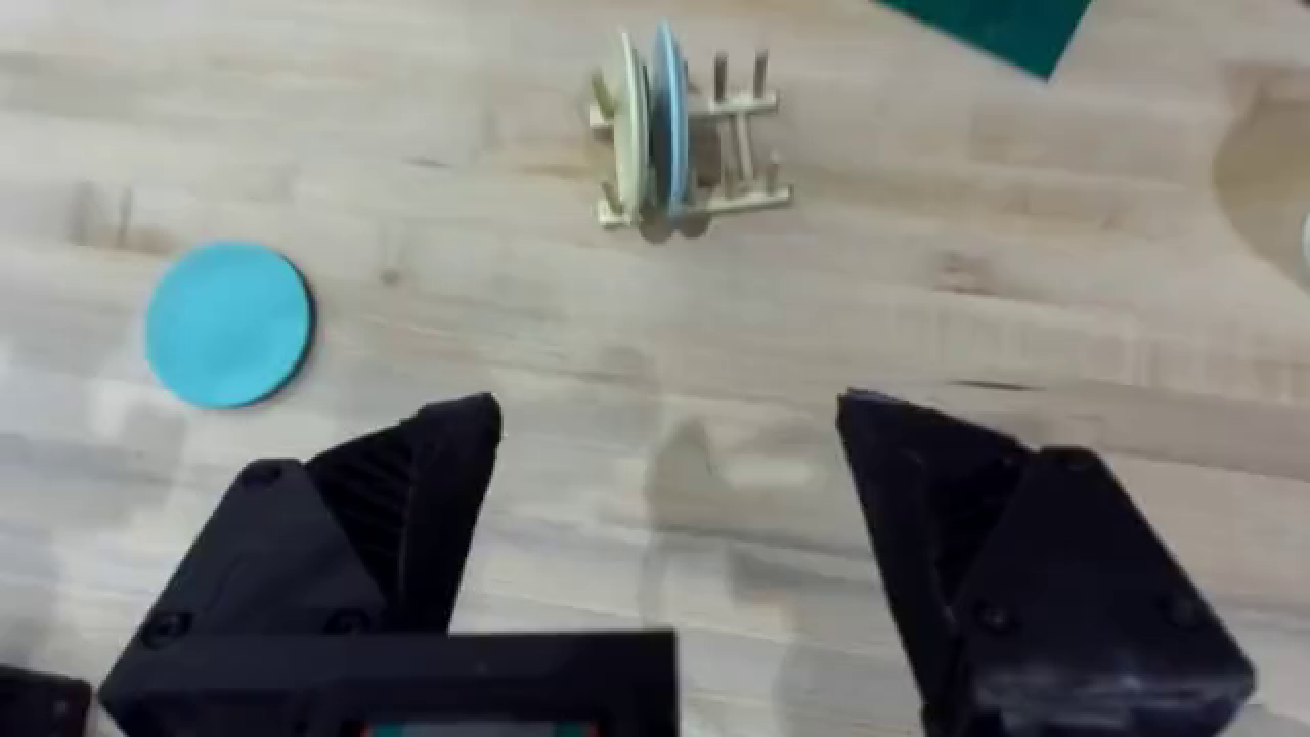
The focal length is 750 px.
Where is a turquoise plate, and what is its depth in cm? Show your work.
Location: (232, 324)
Endpoints: (146, 325), (316, 325)
Span in the image = 316 − 146 = 170 px
True span ≈ 12.1 cm
Distance = focal length × true span / span in the image = 750 × 12.1 / 170 = 53.4 cm
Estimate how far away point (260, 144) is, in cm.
53.2
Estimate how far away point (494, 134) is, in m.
0.52
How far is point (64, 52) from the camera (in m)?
0.55
